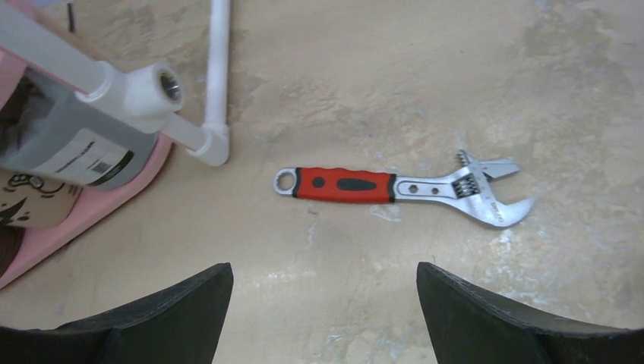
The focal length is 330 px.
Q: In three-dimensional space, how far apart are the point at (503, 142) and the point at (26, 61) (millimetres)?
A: Roughly 380 millimeters.
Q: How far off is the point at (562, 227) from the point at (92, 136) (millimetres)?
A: Roughly 452 millimeters.
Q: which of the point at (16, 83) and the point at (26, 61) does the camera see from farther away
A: The point at (16, 83).
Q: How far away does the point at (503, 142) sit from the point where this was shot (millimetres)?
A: Roughly 325 millimeters.
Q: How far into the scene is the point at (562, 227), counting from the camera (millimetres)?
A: Roughly 293 millimeters.
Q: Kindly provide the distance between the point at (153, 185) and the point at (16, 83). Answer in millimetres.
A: Roughly 185 millimeters.
